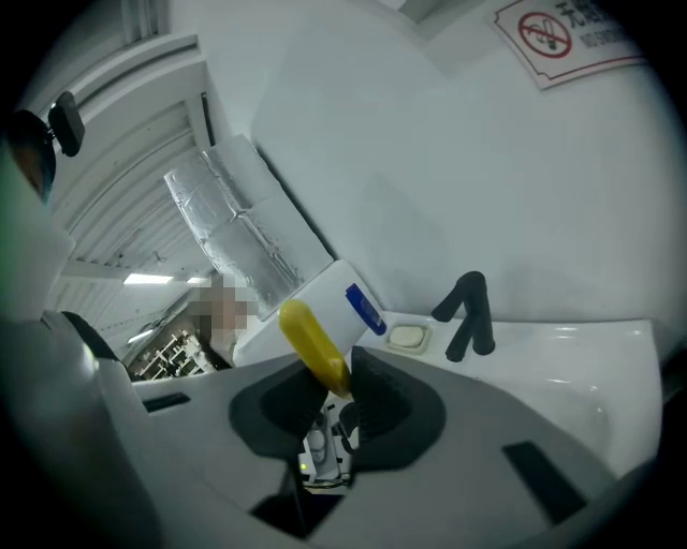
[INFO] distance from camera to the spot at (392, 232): 37.5 cm
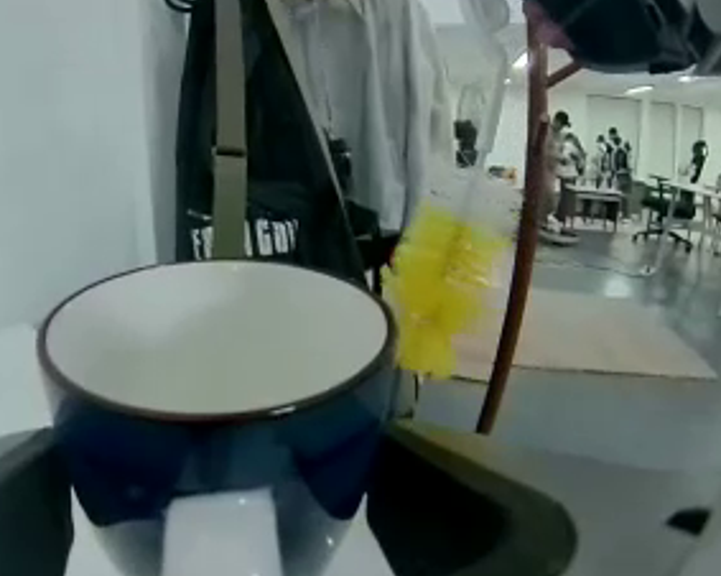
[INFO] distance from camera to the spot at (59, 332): 7.4 cm
